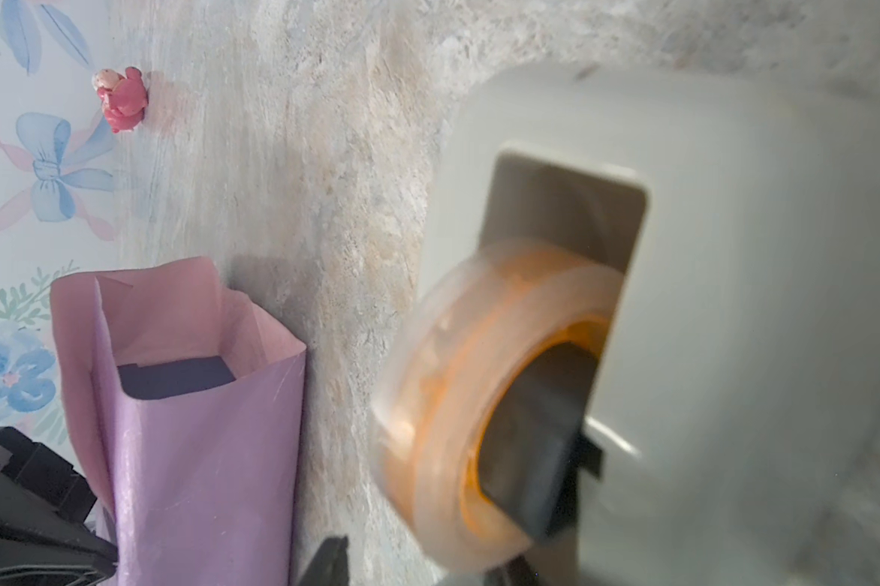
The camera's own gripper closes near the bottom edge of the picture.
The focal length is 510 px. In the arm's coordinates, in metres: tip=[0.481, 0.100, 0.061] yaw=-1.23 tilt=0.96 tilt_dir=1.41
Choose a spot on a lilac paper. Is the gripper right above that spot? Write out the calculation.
Lilac paper: pixel (187, 461)
Going straight down, the gripper lands at: (563, 490)
Offset right in the picture ≈ -0.141 m
Offset up in the picture ≈ -0.023 m, after correcting for the viewing angle (in raw pixels, the point is above the landing spot)
Picture right, in the arm's axes = (cos(yaw), sin(yaw)) = (cos(-1.23), sin(-1.23)) = (0.334, -0.942)
Picture up, in the arm's axes = (-sin(yaw), cos(yaw)) = (0.942, 0.334)
Move = offset right × picture right + offset up × picture up = -0.141 × (0.334, -0.942) + (-0.023) × (0.942, 0.334) = (-0.069, 0.125) m
Goal = tip + move = (0.481, 0.100) + (-0.069, 0.125) = (0.412, 0.225) m
Length of the move = √((-0.069)² + 0.125²) = 0.143 m
Lined up (within 0.02 m)? 0.143 ≥ 0.02, so no
